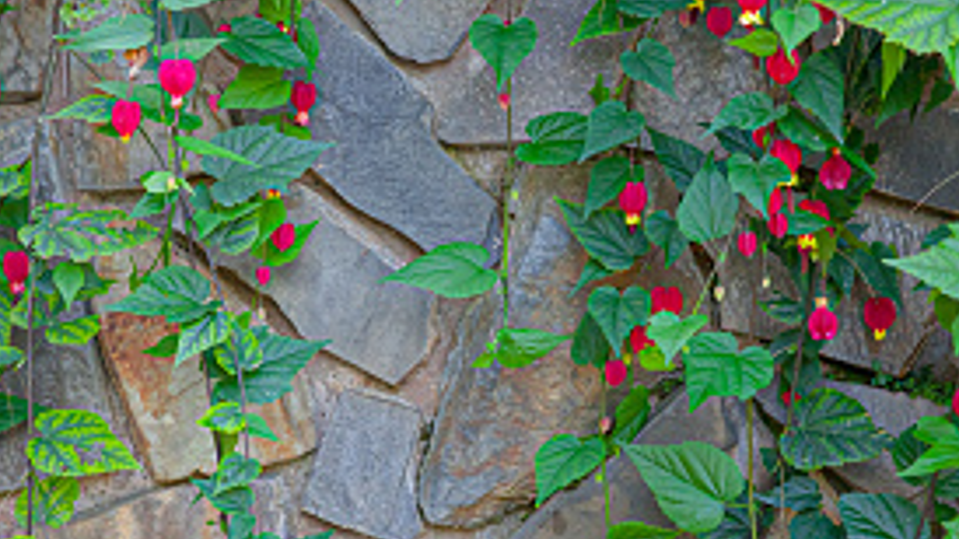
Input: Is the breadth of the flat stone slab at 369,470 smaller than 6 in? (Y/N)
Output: Y
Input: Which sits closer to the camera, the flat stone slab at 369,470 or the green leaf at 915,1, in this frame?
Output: Going with the green leaf.
